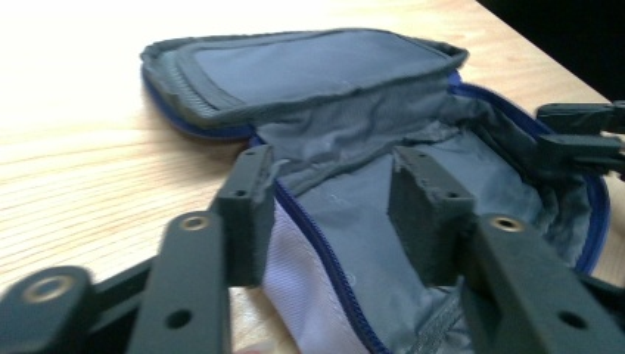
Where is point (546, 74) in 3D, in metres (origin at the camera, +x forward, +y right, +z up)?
(0.412, 0.307, 0.133)

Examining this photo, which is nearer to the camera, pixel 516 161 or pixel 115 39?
pixel 115 39

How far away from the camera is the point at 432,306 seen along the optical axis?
0.469ft

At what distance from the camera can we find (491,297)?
6.8 centimetres

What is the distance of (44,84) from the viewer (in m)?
0.167

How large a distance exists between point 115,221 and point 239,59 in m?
0.114

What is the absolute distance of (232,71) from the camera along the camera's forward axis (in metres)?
0.179

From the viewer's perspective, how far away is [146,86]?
0.601 feet

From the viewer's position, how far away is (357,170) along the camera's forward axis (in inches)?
7.45

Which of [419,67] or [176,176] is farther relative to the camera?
[419,67]

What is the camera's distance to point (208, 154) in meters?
0.173

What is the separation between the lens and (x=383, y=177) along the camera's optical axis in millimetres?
193

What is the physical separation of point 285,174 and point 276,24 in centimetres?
17.4

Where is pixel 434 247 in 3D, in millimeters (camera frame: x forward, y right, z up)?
(79, 31, -18)

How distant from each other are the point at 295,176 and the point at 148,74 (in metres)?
0.097

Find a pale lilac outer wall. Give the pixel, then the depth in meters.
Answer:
(295,295), 0.122 meters

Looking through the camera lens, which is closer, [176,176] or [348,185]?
[176,176]

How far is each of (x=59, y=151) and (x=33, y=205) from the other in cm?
3.0
